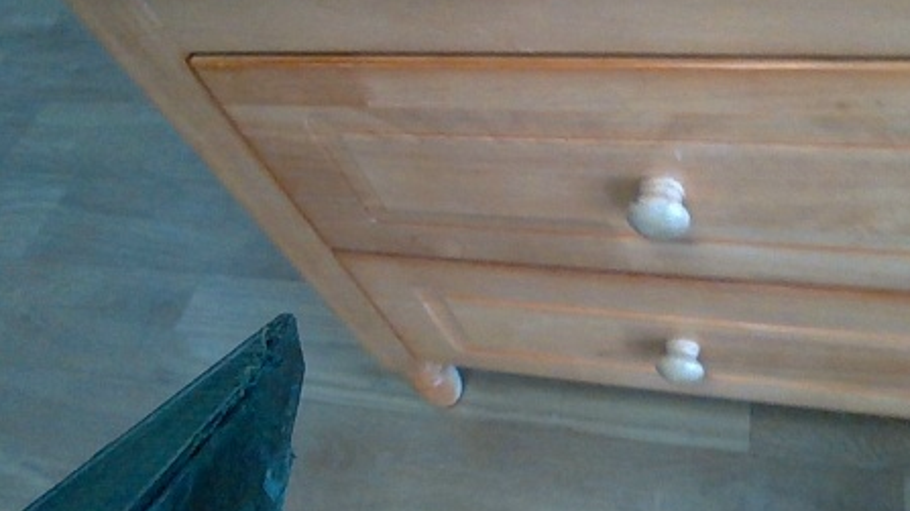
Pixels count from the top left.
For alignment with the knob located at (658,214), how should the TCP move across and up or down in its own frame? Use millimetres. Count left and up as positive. [-32, -106]
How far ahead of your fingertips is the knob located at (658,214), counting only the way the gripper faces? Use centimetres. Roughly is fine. 18
